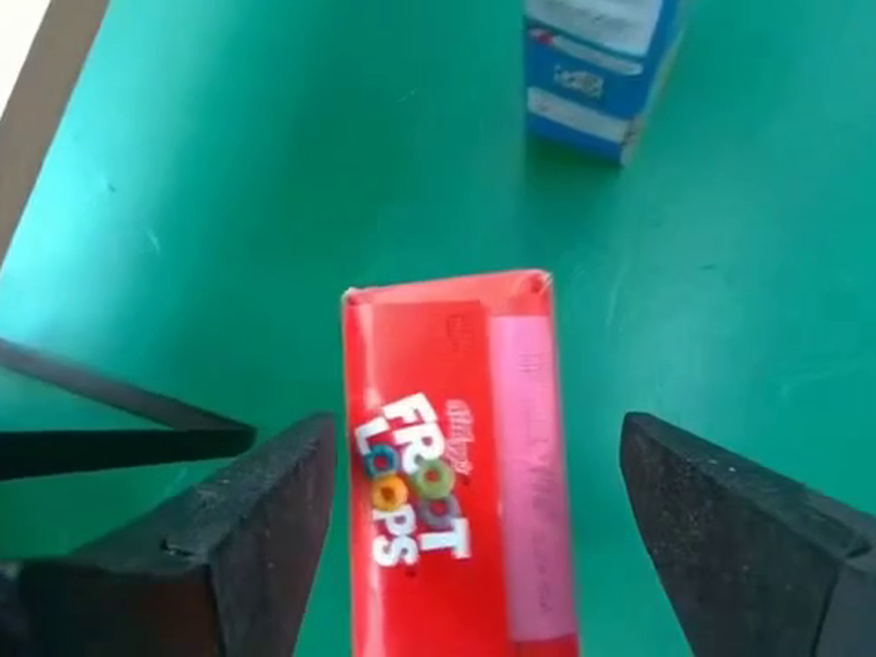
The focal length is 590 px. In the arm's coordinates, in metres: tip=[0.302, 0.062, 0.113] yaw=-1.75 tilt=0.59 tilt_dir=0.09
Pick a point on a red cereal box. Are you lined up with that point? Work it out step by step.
Red cereal box: pixel (460, 550)
Where the gripper would land: (481, 437)
Offset right in the image ≈ -0.003 m
Offset up in the image ≈ -0.019 m
Image right, in the arm's axes = (cos(yaw), sin(yaw)) = (cos(-1.75), sin(-1.75)) = (-0.178, -0.984)
Image up, in the arm's axes = (-sin(yaw), cos(yaw)) = (0.984, -0.178)
Move = offset right × image right + offset up × image up = -0.003 × (-0.178, -0.984) + (-0.019) × (0.984, -0.178) = (-0.018, 0.006) m
Target = tip + move = (0.302, 0.062) + (-0.018, 0.006) = (0.284, 0.068) m
Length of the move = √((-0.018)² + 0.006²) = 0.019 m
Lined up (within 0.02 m)? 0.019 < 0.02, so yes
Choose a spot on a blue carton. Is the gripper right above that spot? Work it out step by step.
Blue carton: pixel (597, 42)
Where the gripper would land: (481, 437)
Offset right in the image ≈ 0.032 m
Offset up in the image ≈ 0.106 m
Image right, in the arm's axes = (cos(yaw), sin(yaw)) = (cos(-1.75), sin(-1.75)) = (-0.178, -0.984)
Image up, in the arm's axes = (-sin(yaw), cos(yaw)) = (0.984, -0.178)
Move = offset right × image right + offset up × image up = 0.032 × (-0.178, -0.984) + 0.106 × (0.984, -0.178) = (0.099, -0.050) m
Target = tip + move = (0.302, 0.062) + (0.099, -0.050) = (0.401, 0.012) m
Length of the move = √(0.099² + (-0.050)²) = 0.111 m
Lined up (within 0.02 m)? 0.111 ≥ 0.02, so no
